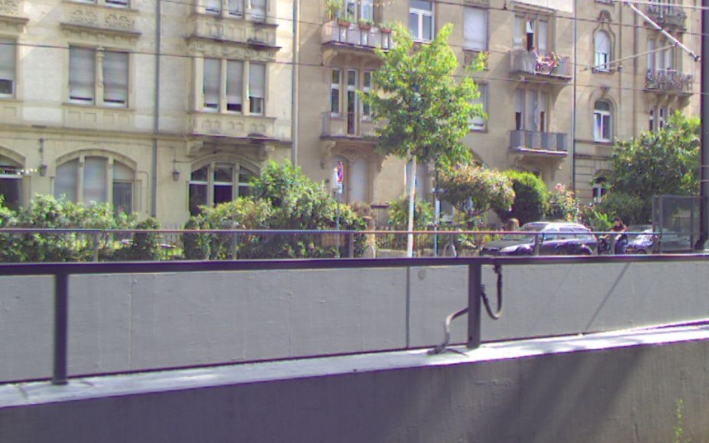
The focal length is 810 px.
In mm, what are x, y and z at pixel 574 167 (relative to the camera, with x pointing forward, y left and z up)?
(42002, -11307, 2736)

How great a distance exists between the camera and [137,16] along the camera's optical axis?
30.0 metres

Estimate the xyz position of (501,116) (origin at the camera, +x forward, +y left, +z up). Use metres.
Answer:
(39.37, -7.12, 4.90)

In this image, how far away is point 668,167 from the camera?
35487 millimetres

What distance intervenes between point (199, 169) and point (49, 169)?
10.9 m

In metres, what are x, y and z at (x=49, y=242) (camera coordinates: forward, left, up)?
(22.91, 8.61, -0.55)

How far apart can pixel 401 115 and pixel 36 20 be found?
13736 mm

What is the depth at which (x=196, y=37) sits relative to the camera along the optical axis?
30.2 meters

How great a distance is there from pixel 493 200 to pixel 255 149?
965 cm

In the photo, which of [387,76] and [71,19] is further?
[71,19]

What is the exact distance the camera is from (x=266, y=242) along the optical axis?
26.5m

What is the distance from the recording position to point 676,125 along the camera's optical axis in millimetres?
37590

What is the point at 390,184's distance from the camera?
36129 millimetres

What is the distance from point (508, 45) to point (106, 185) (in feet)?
66.7

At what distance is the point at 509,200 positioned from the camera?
116ft

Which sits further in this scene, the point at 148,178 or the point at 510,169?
the point at 510,169

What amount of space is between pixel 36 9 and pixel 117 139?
5.11 meters

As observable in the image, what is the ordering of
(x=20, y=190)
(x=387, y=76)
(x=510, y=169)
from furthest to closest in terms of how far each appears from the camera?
(x=510, y=169) → (x=20, y=190) → (x=387, y=76)

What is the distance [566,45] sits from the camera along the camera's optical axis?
41656 millimetres

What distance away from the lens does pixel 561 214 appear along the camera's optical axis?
35.5 metres

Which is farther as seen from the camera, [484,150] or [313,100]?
[484,150]

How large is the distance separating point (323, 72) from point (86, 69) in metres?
9.73

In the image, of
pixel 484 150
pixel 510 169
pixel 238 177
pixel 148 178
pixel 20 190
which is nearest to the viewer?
pixel 20 190
